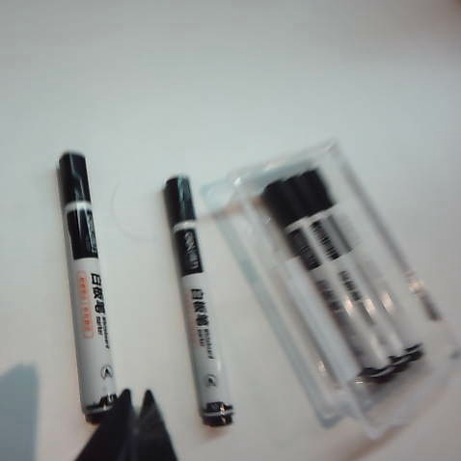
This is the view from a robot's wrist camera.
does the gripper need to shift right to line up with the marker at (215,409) Yes
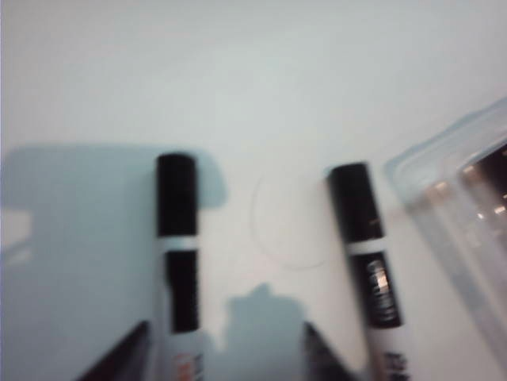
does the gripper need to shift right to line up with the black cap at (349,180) Yes
